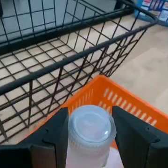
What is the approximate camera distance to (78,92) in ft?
0.614

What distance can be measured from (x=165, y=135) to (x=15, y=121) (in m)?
0.193

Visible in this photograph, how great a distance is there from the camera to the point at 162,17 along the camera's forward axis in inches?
19.84

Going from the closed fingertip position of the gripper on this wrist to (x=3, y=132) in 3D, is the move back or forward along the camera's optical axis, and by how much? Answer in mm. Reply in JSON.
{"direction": "forward", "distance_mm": 53}

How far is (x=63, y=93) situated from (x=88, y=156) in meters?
0.164

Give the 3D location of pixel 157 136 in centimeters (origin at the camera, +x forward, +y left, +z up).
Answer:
(6.4, -3.1, -2.2)

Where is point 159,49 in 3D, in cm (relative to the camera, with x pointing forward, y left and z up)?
(40.7, -19.9, 9.2)

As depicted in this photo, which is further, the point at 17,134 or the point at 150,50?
the point at 150,50

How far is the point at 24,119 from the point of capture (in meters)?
0.203

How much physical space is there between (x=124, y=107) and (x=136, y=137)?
13.4 centimetres

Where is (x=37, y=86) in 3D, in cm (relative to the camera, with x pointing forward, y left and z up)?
(25.2, 8.0, -0.4)

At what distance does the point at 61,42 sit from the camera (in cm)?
35.1

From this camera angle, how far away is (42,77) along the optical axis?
267 millimetres

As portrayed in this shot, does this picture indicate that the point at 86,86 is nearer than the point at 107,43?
No

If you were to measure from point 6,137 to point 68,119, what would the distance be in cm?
13.3

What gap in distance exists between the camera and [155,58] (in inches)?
14.60

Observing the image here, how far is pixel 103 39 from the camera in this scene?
1.289 ft

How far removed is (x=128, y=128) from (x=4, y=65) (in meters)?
0.259

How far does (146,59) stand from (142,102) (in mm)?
204

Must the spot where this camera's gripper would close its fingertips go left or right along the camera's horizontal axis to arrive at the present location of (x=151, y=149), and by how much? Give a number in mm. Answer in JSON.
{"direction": "right", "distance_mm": 21}

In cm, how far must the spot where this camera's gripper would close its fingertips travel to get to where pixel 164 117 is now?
11.3

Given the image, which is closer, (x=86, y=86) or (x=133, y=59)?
(x=86, y=86)

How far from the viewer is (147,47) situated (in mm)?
400

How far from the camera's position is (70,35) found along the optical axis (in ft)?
1.234

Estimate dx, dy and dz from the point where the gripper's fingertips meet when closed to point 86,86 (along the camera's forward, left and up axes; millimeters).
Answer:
(86, 2, 17)

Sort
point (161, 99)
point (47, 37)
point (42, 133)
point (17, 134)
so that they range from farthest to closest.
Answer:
point (47, 37), point (161, 99), point (17, 134), point (42, 133)

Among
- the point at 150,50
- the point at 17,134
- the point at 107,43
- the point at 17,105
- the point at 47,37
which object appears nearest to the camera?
the point at 107,43
